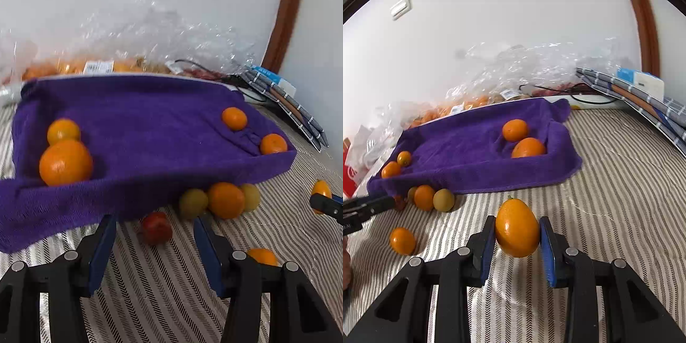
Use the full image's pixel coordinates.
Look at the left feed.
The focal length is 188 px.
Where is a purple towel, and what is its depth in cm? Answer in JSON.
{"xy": [142, 130], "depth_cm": 22.1}
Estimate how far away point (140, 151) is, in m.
0.195
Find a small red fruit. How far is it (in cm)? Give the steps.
Pixel: (156, 228)
Endpoints: (147, 215), (162, 244)
Apparent size = sqrt((162 - 147)^2 + (244 - 215)^2) = 33 px
Real size ≈ 2.3 cm
Distance from the camera = focal length * real size / apparent size = 188 * 2.3 / 33 = 13.1 cm
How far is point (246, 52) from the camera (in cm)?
47.0
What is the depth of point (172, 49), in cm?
36.1
